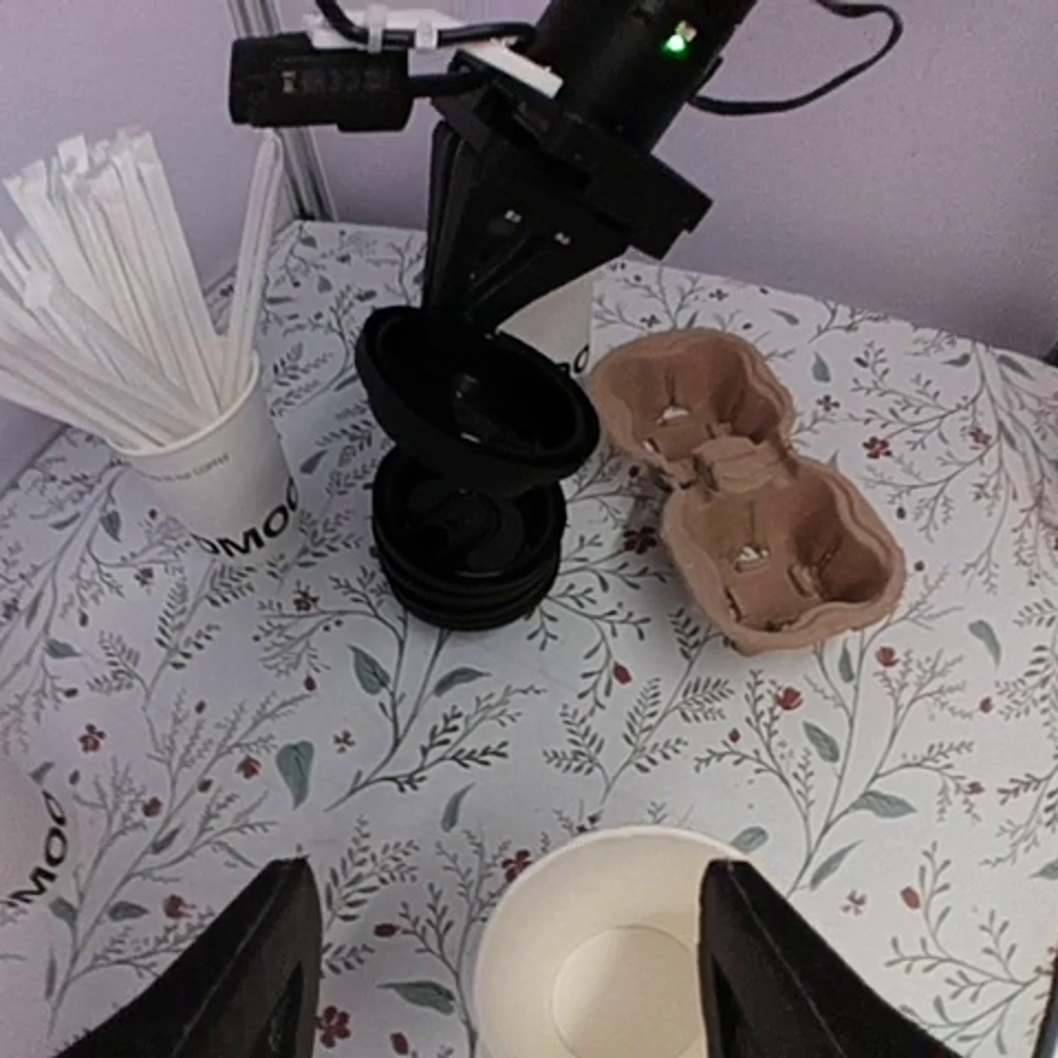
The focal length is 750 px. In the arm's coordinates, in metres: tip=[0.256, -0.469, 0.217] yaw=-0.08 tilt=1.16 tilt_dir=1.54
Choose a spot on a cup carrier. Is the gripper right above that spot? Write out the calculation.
Cup carrier: at (743, 486)
Spot straight below the gripper: (567, 1000)
Error right in the picture ≈ 0.096 m
Error up in the picture ≈ 0.223 m
Picture right, in the arm's axes = (cos(yaw), sin(yaw)) = (cos(-0.08), sin(-0.08)) = (0.997, -0.080)
Picture up, in the arm's axes = (-sin(yaw), cos(yaw)) = (0.080, 0.997)
Move = error right * picture right + error up * picture up = 0.096 * (0.997, -0.080) + 0.223 * (0.080, 0.997) = (0.114, 0.215) m
Target = tip + move = (0.256, -0.469) + (0.114, 0.215) = (0.370, -0.254) m
Length of the move = sqrt(0.114^2 + 0.215^2) = 0.243 m
Lined up (within 0.02 m)? 0.243 >= 0.02, so no
